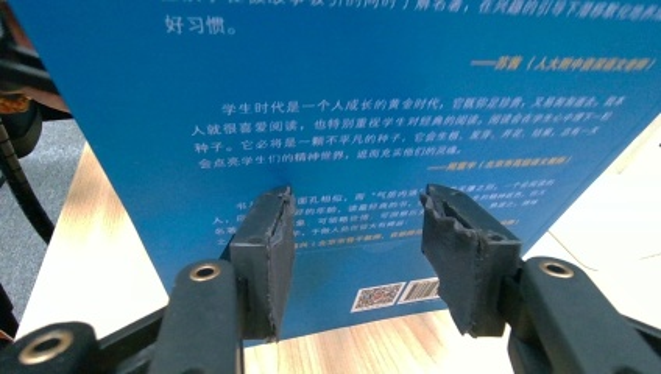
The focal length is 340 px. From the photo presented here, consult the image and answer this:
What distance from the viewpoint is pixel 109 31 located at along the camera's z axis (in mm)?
71

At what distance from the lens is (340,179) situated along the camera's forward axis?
11.5 centimetres

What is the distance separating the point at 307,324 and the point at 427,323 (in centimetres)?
7.4

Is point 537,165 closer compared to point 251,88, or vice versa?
point 251,88

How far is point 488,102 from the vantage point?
0.103m

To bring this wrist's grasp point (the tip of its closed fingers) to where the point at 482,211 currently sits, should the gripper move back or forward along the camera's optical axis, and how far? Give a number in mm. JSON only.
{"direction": "back", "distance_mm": 29}

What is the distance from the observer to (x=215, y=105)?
0.088 metres

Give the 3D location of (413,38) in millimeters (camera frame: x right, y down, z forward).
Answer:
(21, -37, 85)

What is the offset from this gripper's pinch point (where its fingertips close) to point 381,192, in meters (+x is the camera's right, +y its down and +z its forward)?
(0.010, -0.004, 0.010)

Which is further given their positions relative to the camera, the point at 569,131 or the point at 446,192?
the point at 569,131

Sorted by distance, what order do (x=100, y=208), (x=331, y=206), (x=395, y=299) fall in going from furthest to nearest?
(x=100, y=208) > (x=395, y=299) > (x=331, y=206)

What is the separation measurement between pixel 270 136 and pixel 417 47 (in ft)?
0.151

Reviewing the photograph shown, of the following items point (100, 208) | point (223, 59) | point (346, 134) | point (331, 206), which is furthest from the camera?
point (100, 208)

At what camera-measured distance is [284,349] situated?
0.615ft

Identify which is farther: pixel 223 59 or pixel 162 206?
pixel 162 206

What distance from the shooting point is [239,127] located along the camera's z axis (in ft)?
0.308

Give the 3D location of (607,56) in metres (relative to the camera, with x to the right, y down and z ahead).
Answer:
(0.082, -0.038, 0.099)

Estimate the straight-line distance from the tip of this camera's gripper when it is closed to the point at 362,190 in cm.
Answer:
1.0

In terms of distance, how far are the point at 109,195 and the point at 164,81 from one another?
0.226 metres

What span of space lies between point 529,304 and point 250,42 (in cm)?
8.0

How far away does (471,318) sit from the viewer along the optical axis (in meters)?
0.076

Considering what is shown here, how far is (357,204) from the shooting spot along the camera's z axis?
0.125 meters

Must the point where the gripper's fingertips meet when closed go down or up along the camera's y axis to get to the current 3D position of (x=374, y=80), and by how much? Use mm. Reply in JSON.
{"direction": "up", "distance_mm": 35}

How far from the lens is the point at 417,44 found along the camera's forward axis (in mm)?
86

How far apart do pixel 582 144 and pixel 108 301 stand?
0.251 m

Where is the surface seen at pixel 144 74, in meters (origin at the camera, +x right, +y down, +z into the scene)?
(-0.043, -0.026, 0.079)
